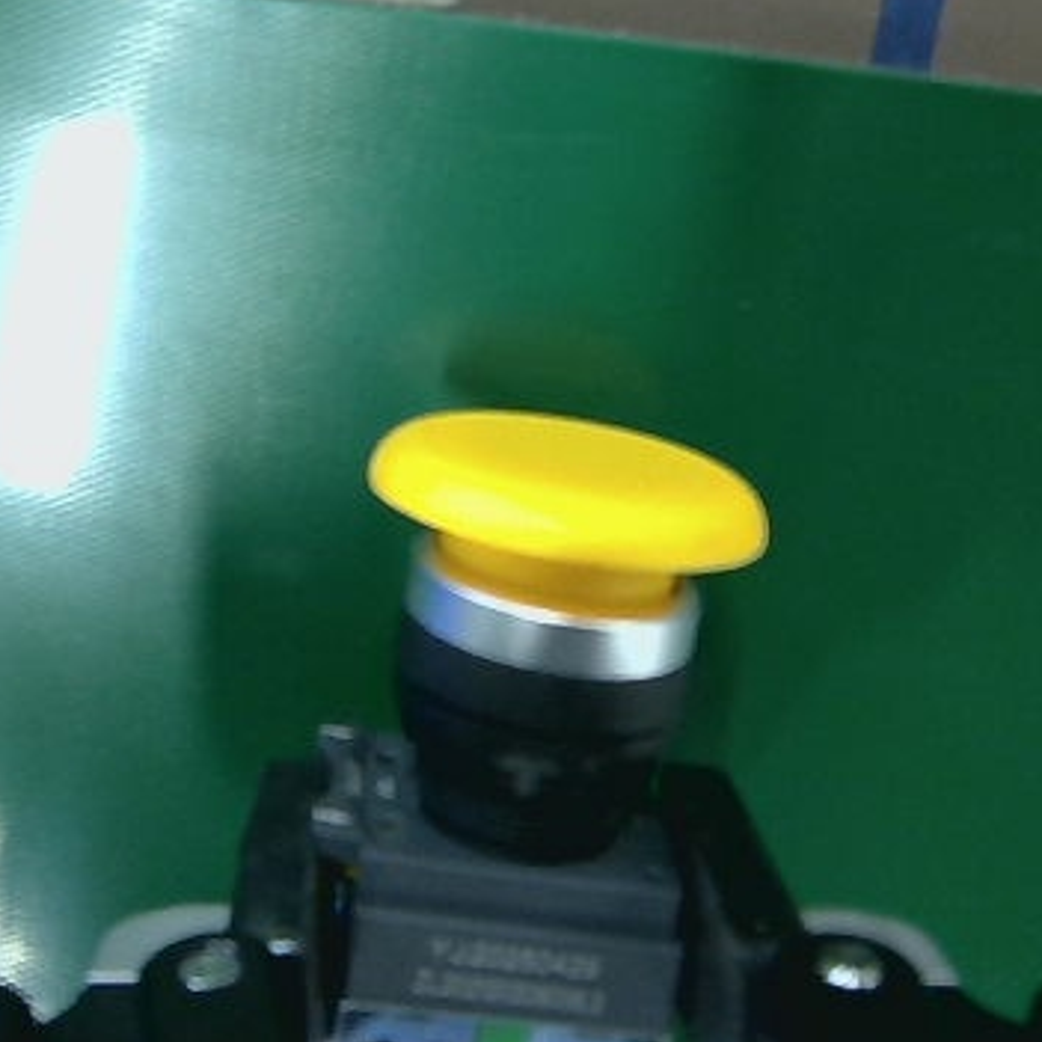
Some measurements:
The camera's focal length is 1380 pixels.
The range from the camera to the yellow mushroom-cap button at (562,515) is 13.4 centimeters.
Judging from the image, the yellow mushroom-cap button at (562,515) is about 4.1 centimeters long.
